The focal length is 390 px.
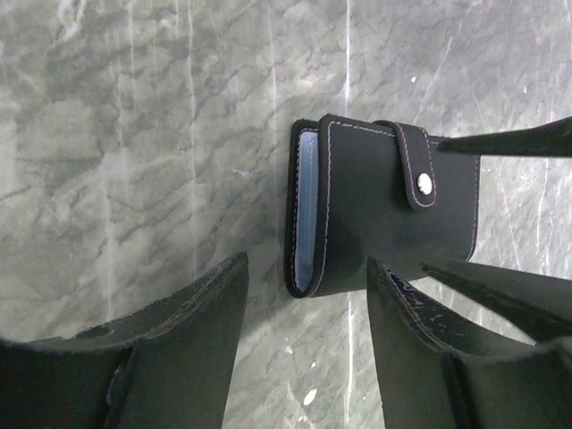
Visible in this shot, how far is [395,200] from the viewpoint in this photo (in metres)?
0.163

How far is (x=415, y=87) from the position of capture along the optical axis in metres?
0.207

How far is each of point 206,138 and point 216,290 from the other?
62 millimetres

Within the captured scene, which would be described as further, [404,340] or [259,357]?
[259,357]

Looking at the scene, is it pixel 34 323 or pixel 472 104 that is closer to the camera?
pixel 34 323

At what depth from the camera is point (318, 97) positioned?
171 mm

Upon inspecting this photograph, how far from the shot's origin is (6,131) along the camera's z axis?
0.373 feet

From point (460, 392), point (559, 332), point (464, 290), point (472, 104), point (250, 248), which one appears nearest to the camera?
point (460, 392)

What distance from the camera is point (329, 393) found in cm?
18.7

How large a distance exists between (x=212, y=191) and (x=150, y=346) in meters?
0.085

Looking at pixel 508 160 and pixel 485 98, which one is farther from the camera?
pixel 508 160

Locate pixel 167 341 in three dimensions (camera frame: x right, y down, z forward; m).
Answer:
(-0.022, 0.024, 0.076)

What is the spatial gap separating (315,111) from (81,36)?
90 mm

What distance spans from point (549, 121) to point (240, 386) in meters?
0.318

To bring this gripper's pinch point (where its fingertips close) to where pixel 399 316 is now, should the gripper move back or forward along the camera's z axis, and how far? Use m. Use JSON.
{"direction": "back", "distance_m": 0.064}

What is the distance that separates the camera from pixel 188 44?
0.139 meters

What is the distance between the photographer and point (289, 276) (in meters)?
0.165

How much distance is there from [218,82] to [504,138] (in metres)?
0.102

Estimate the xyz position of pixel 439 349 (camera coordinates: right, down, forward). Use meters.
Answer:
(0.025, 0.022, 0.060)

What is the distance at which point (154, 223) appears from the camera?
137 mm

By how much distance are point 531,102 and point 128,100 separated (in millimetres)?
293

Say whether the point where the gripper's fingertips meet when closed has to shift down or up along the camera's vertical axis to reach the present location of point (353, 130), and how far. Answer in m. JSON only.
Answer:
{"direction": "up", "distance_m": 0.052}

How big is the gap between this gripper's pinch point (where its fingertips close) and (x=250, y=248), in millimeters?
24

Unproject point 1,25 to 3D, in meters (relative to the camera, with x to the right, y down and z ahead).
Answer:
(-0.077, -0.051, 0.112)

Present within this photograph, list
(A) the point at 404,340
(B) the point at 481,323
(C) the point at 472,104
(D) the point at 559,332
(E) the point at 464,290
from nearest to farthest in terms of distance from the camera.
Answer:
(A) the point at 404,340, (D) the point at 559,332, (E) the point at 464,290, (C) the point at 472,104, (B) the point at 481,323

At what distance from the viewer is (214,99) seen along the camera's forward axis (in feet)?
0.477

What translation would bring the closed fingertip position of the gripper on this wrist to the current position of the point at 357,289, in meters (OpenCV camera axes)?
(0.023, 0.014, 0.016)
